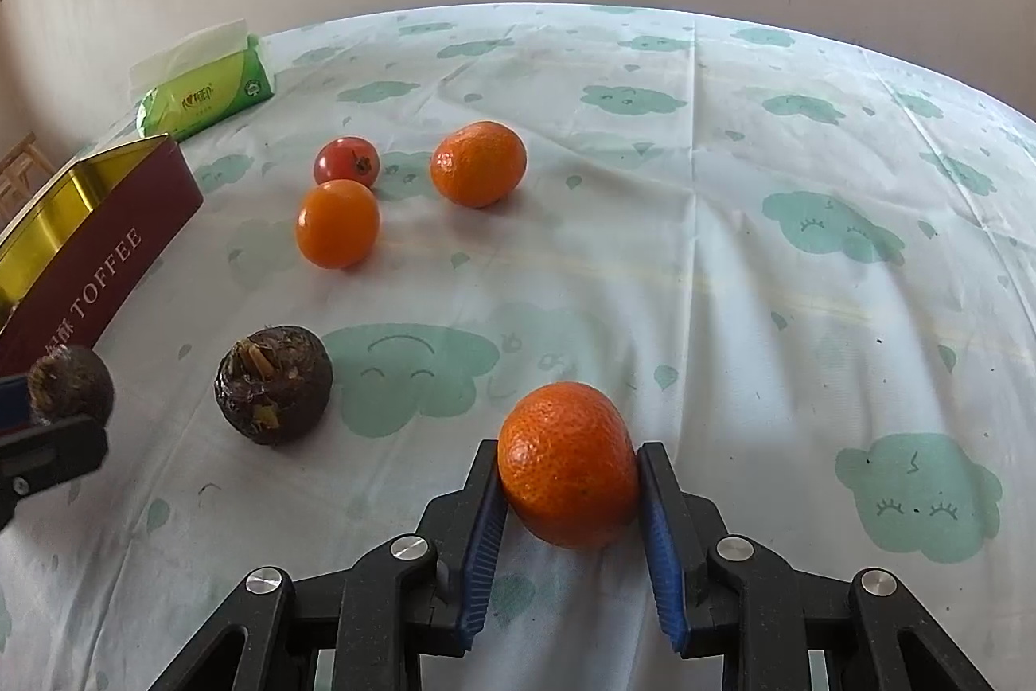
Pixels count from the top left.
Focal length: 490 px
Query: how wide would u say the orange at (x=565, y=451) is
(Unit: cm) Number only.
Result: 2.9
